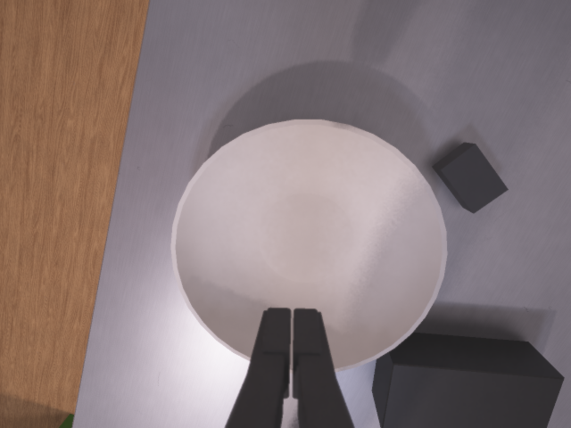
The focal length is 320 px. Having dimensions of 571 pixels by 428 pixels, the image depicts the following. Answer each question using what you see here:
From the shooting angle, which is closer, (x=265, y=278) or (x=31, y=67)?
(x=265, y=278)

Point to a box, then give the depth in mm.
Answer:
(464, 383), 232 mm

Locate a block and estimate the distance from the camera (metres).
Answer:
(470,176), 0.215 metres

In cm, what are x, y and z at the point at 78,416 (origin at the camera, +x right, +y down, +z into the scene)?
(-20.4, 20.0, 31.9)

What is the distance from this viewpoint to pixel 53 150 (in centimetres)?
102.1

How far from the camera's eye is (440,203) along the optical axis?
238 millimetres

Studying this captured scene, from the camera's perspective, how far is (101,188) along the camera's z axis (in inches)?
41.21

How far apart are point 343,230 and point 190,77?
0.506 feet

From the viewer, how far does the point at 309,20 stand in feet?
0.69

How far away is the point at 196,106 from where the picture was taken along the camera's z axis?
0.23m

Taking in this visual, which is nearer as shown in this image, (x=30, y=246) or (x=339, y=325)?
(x=339, y=325)

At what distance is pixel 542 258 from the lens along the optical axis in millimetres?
244

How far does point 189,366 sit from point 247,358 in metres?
0.09

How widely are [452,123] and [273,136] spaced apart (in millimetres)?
125

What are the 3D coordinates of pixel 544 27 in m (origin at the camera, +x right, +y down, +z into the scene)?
(0.162, -0.117, 0.203)

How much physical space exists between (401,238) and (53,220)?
3.995 feet

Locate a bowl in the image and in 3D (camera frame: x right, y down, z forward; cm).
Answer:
(310, 238), at (1.9, 1.9, 24.7)

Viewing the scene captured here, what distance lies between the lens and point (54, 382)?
1.29 meters

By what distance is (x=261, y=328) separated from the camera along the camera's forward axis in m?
0.10

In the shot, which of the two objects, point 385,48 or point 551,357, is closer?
point 385,48
